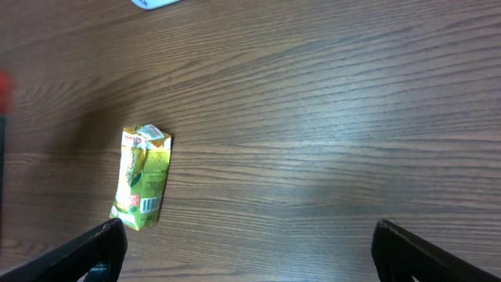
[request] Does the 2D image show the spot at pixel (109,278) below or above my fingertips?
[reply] The spot at pixel (109,278) appears below the fingertips in the 2D image.
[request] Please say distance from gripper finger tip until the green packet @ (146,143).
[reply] 27.4 cm in a straight line.
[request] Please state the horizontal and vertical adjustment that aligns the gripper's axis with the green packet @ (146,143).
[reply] Move the gripper 13.4 cm to the left and 7.2 cm down.
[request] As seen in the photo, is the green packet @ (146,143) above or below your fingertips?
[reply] In the photo, the green packet @ (146,143) is above the fingertips.
